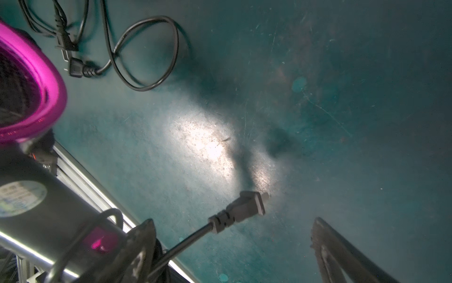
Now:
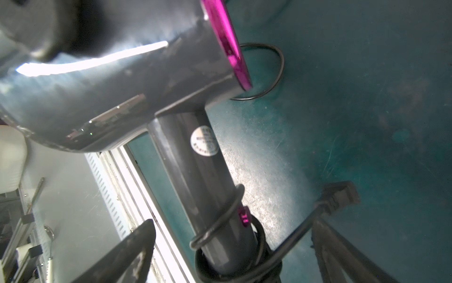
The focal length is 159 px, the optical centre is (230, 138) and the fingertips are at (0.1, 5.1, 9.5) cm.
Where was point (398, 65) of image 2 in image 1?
[283, 7]
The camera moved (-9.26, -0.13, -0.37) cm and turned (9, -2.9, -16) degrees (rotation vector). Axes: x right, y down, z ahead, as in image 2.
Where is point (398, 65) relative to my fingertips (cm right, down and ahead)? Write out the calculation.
Match in image 1: (283, 7)
Lens distortion: small
With the camera's turn undone = (283, 7) rotated by (-9, 2.9, 16) degrees = (315, 60)
Shift in x = 315 − 398 = -83 px
Pixels from centre = 315 − 230 = 85 px
Depth = (focal length × move right − pixels from centre × move ahead) ÷ shift = (159 × (-9.26) − 85 × (-0.37)) ÷ (-83) = (-1472.34 − (-31.45)) ÷ (-83) = -1440.89 ÷ (-83) = 17.4 cm
Right of the camera ≈ 18.4 cm
Down from the camera ≈ -7.4 cm
Offset = (right, down, depth) − fingertips = (18.4, -7.4, 17.4) − (0.1, 5.1, 9.5) = (18.3, -12.5, 7.9) cm
Would the fingertips close on that exact spot? no
